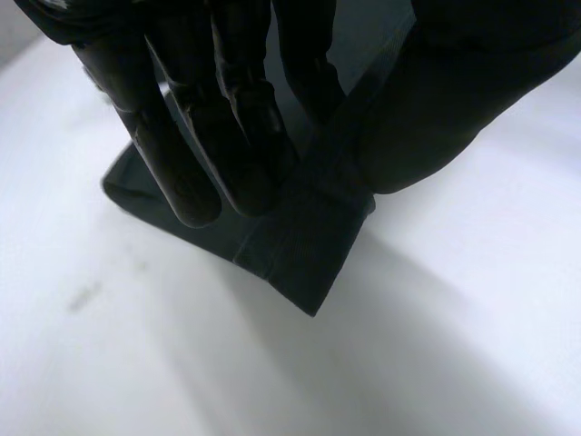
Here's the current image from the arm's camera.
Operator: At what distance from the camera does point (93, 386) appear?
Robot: 208 mm.
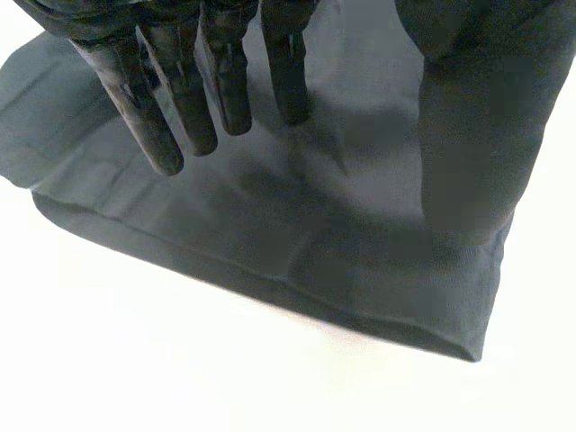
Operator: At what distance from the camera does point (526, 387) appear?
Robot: 194 mm.
